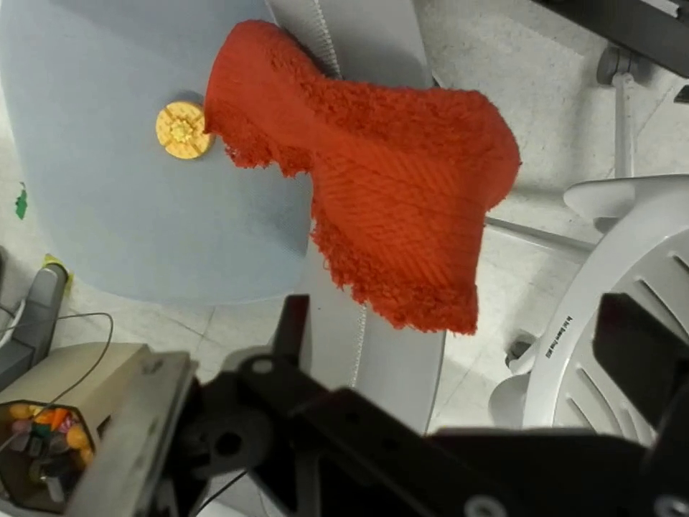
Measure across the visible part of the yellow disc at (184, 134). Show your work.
Actual size ≈ 7.5 cm
Edge pixels: (173, 100), (192, 159)
Size in the image = √((192 - 173)² + (159 - 100)²) = 62 px
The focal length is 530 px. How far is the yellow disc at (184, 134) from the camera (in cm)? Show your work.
Distance = focal length × actual size / size in the image = 530 × 7.5 / 62 = 64.1 cm
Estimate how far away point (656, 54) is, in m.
0.891
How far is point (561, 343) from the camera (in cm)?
57.9
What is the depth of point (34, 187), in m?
0.758
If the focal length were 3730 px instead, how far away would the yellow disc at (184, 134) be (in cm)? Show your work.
Distance = focal length × actual size / size in the image = 3730 × 7.5 / 62 = 451.2 cm
